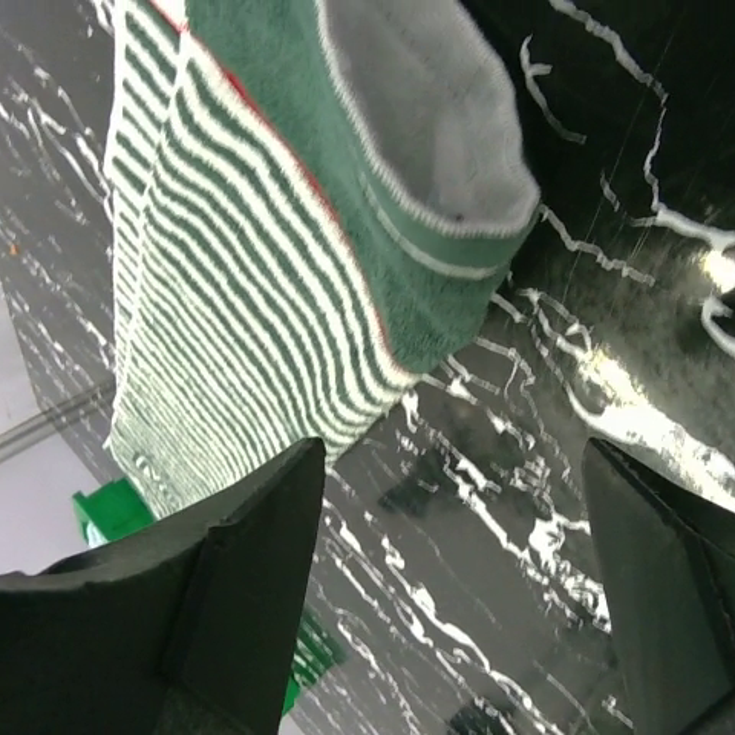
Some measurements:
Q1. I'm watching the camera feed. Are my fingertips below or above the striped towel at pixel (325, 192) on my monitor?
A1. Below.

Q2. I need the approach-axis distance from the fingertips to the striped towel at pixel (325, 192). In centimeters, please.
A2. 9.6 centimeters.

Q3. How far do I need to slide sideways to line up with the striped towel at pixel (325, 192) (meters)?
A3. Left 0.043 meters.

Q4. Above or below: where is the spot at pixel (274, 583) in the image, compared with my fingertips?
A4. Below.

